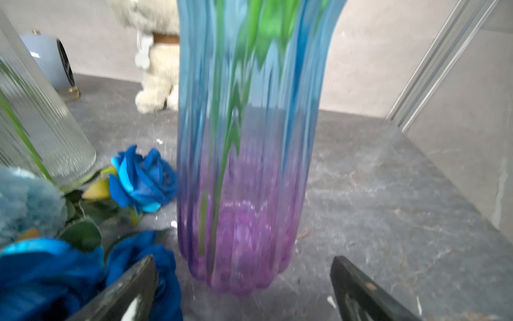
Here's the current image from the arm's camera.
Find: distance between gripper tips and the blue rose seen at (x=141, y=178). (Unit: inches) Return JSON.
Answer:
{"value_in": 4.9}
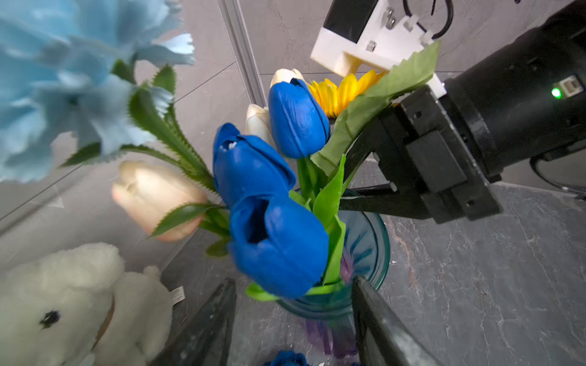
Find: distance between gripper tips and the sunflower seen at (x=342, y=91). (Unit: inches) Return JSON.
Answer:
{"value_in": 4.6}
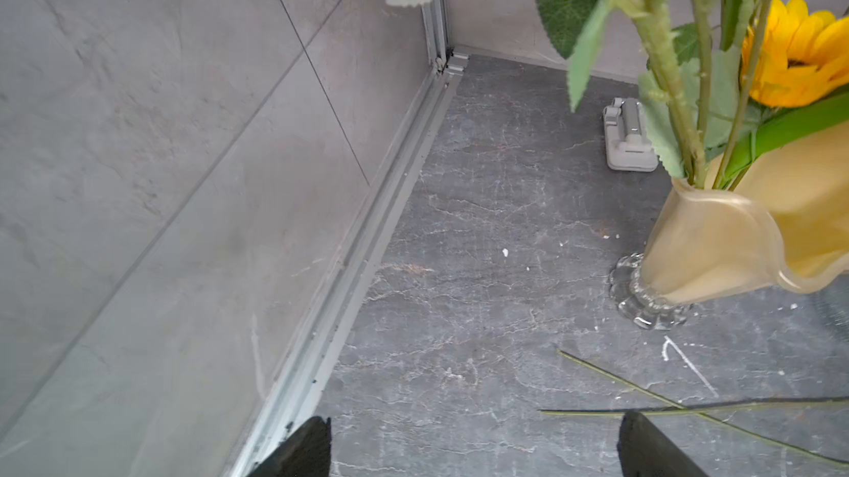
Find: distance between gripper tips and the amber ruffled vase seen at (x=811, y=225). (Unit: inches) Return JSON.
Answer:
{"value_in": 11.1}
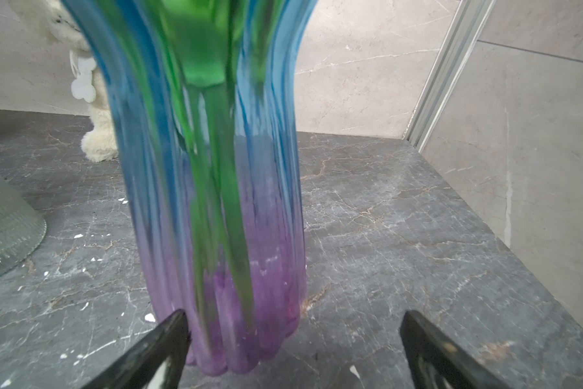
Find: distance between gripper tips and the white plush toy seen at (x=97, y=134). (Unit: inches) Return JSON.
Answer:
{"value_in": 13.9}
